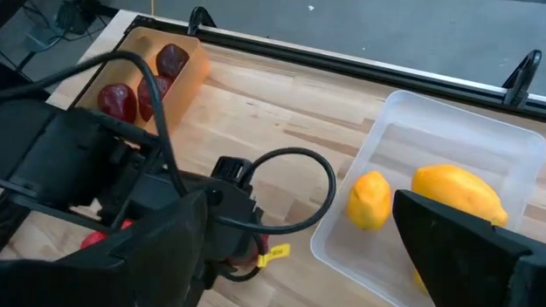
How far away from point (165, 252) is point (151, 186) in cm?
14.7

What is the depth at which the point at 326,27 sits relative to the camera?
1.760 metres

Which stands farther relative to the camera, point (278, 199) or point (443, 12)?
point (443, 12)

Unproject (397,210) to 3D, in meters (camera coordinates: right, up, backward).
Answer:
(0.047, -0.021, -0.105)

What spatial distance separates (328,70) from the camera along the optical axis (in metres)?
0.512

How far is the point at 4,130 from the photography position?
19.7 centimetres

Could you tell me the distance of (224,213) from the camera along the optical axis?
21.9 cm

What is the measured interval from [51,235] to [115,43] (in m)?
0.457

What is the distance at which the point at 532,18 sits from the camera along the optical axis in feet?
4.697

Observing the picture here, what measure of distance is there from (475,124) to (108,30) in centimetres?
82.8

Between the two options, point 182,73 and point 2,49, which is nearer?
point 182,73

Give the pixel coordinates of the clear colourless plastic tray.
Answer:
[484, 153]

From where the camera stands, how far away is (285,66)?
0.542 meters

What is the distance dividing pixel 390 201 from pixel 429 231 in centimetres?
29.8

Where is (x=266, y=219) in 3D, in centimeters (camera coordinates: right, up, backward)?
(-0.9, -10.1, -43.3)

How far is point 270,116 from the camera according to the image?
1.661 ft

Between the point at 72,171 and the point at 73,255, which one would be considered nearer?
the point at 73,255

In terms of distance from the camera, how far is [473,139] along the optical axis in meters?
0.391
